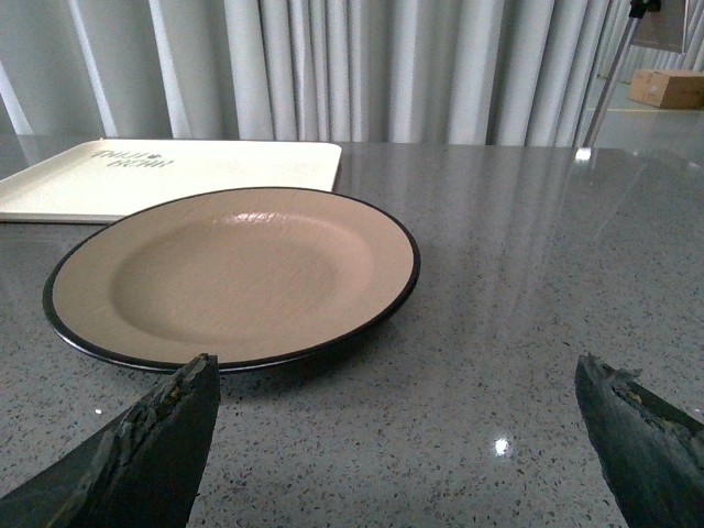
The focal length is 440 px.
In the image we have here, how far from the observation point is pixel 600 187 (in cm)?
53.9

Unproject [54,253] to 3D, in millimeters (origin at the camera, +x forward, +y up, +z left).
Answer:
(380, 14, 261)

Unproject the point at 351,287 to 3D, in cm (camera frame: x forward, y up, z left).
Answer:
(28.6, -1.2, 0.1)

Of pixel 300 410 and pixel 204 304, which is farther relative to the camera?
pixel 204 304

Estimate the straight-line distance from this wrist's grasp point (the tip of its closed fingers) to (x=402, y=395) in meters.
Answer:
0.147

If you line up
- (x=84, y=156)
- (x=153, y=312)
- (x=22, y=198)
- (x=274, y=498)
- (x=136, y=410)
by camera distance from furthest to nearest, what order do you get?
(x=84, y=156) → (x=22, y=198) → (x=153, y=312) → (x=274, y=498) → (x=136, y=410)

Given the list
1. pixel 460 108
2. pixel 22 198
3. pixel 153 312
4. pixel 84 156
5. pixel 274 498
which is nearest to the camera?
pixel 274 498

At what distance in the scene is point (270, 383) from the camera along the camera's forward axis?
24.5 centimetres

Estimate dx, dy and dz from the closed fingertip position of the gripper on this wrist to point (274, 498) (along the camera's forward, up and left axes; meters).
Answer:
(0.087, -0.076, 0.041)

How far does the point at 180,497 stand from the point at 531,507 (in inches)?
6.27

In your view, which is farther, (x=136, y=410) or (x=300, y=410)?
(x=300, y=410)

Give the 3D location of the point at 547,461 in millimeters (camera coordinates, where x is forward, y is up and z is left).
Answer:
(204, -90, -91)

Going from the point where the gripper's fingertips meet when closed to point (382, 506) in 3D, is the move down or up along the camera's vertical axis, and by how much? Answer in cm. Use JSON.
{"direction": "down", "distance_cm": 7.8}

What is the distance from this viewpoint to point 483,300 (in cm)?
32.0

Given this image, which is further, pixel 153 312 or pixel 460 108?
pixel 460 108

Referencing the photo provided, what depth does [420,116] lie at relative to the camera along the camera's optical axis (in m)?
0.696

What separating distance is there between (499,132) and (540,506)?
0.644 m

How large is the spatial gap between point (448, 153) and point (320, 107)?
20.9 centimetres

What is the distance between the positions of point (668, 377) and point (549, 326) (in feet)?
0.232

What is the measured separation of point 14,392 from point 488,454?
255 mm

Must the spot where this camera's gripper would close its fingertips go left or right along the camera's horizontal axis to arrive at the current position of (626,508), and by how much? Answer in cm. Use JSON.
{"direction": "right", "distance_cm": 4.5}

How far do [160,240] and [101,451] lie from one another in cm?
27.8

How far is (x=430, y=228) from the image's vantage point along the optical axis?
0.431m

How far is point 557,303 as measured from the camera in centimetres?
32.0

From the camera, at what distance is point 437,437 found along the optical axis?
215 mm

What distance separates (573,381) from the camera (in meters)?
0.250

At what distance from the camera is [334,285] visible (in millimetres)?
298
